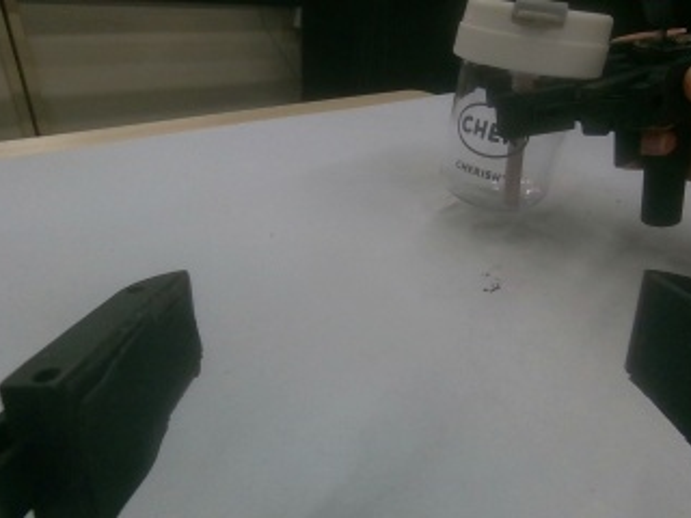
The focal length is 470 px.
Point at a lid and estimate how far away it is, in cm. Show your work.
Pixel: (527, 37)
Edge pixels: (461, 26), (607, 46)
Size in the image = sqrt((607 - 461)^2 + (46 - 26)^2) = 147 px
Real size ≈ 7.5 cm
Depth = focal length * real size / size in the image = 470 * 7.5 / 147 = 24.0 cm
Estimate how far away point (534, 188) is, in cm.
29.0
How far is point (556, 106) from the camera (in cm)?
23.4
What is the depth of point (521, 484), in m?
0.160
